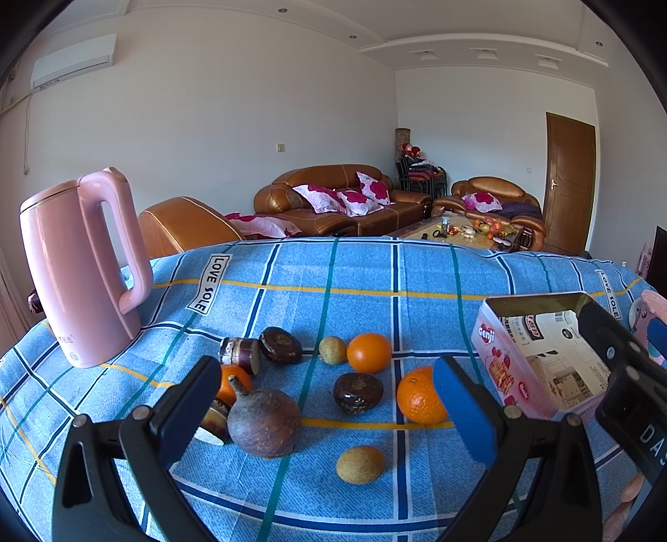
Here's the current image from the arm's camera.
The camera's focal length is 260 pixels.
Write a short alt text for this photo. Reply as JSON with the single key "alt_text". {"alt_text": "Dark gripper fingers reach over assorted fruit on a blue plaid cloth, with a pink kettle on the left and a living room behind."}
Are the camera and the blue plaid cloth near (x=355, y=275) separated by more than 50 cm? nope
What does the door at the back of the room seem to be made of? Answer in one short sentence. The door seems to be made of brown wood.
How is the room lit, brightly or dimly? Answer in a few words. fairly bright, even indoor light
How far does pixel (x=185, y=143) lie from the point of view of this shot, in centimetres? It's about 167.6 cm away.
